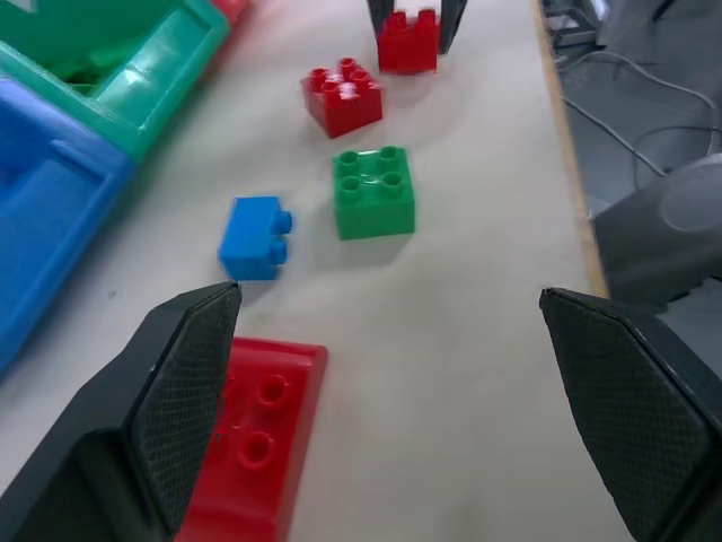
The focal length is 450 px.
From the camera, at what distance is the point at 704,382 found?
6.4 centimetres

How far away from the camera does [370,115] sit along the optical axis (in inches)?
8.81

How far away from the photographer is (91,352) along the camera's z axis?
0.544 ft

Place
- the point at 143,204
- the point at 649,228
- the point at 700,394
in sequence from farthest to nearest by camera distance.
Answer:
the point at 649,228 > the point at 143,204 > the point at 700,394

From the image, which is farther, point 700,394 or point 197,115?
point 197,115

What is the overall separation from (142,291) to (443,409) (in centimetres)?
12.8

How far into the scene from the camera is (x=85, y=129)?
0.179 metres

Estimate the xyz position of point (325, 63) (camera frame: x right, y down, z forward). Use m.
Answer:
(-0.021, -0.125, 0.265)

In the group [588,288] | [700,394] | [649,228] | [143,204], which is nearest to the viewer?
[700,394]

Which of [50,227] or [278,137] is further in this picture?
[278,137]

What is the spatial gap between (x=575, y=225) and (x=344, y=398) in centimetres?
10.5

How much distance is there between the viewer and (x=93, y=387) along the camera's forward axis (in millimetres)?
62

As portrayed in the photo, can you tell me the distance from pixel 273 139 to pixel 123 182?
0.077 meters

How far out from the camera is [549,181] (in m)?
0.180

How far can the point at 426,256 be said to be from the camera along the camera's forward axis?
168mm

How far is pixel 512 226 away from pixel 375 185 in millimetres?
55

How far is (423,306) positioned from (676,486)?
9.7 cm

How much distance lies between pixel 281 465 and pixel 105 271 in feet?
0.419

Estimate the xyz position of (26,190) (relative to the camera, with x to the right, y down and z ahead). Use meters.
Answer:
(-0.121, -0.030, 0.158)

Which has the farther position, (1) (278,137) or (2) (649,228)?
(2) (649,228)

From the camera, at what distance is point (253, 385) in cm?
12.8

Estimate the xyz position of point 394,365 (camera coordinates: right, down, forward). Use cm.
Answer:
(1.1, 2.9, 14.2)

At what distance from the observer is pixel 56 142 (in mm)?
170
